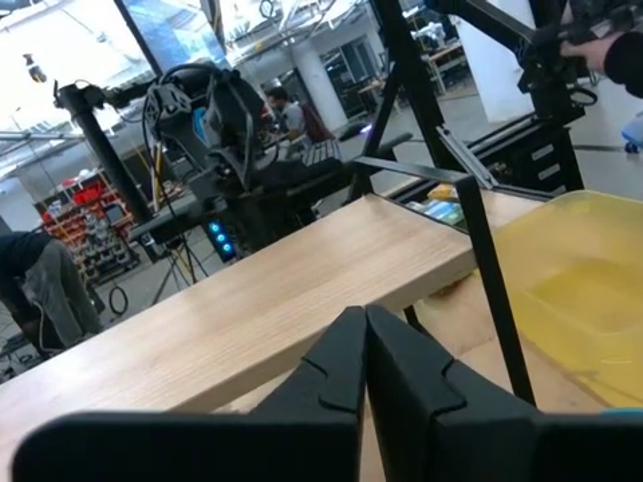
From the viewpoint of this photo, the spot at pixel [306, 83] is 426 cm away.
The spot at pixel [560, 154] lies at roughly 79 cm from the camera.
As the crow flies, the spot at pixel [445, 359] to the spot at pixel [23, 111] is 461 cm.
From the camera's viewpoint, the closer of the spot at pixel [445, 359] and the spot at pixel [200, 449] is the spot at pixel [200, 449].
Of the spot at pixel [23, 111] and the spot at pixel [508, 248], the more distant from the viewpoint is the spot at pixel [23, 111].
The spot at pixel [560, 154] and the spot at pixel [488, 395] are 86 cm apart.
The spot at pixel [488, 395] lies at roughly 6 cm from the camera.
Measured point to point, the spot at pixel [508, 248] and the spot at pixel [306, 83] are 417 cm apart.
